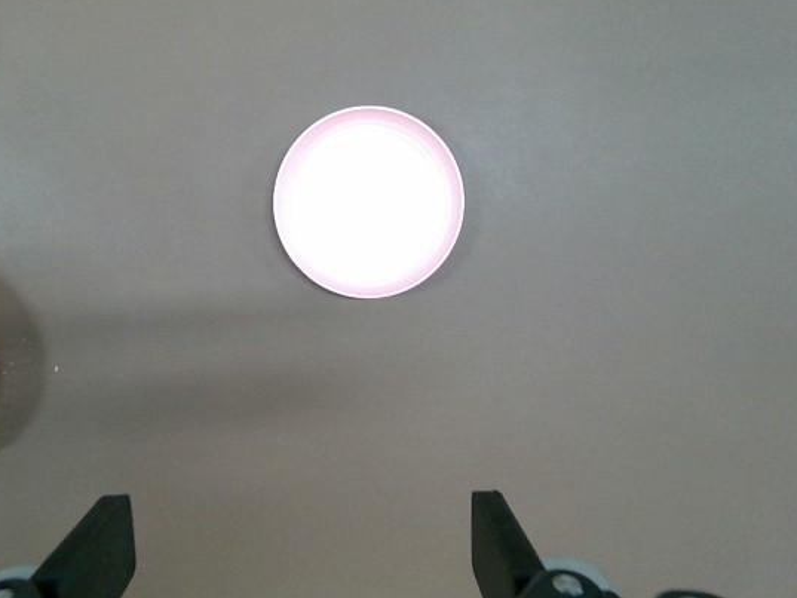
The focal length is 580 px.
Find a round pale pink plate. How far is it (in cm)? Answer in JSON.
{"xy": [368, 187], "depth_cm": 59.8}
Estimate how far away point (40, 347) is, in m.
0.638
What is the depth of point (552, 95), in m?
0.591
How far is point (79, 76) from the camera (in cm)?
60.1
